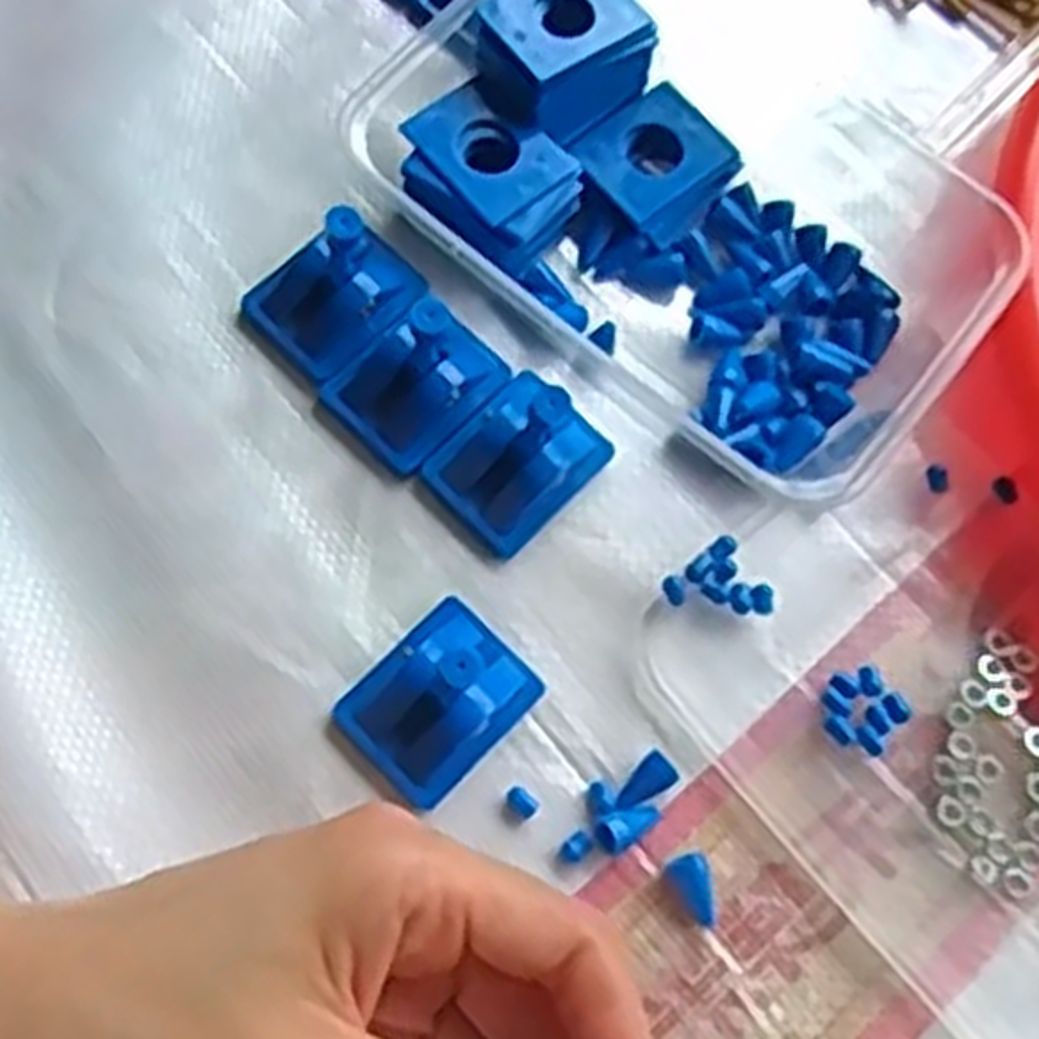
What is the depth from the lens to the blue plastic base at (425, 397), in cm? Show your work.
Opposite edges: (358, 446), (473, 332)
Physical size across the line of sight ≈ 4.3 cm
Apparent size = √((473 - 358)² + (446 - 332)²) = 162 px
Focal length ≈ 1400 px
Distance = focal length × physical size / apparent size = 1400 × 4.3 / 162 = 37.2 cm
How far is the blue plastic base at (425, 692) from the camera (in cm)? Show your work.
Opposite edges: (372, 773), (506, 644)
Physical size across the line of sight ≈ 4.5 cm
Apparent size = √((506 - 372)² + (773 - 644)²) = 186 px
Distance = focal length × physical size / apparent size = 1400 × 4.5 / 186 = 33.9 cm
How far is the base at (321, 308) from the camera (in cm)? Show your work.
Opposite edges: (276, 358), (389, 246)
Physical size across the line of sight ≈ 4.3 cm
Apparent size = √((389 - 276)² + (358 - 246)²) = 159 px
Distance = focal length × physical size / apparent size = 1400 × 4.3 / 159 = 37.9 cm
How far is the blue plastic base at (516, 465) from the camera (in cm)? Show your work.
Opposite edges: (456, 523), (575, 408)
Physical size across the line of sight ≈ 4.4 cm
Apparent size = √((575 - 456)² + (523 - 408)²) = 165 px
Distance = focal length × physical size / apparent size = 1400 × 4.4 / 165 = 37.3 cm
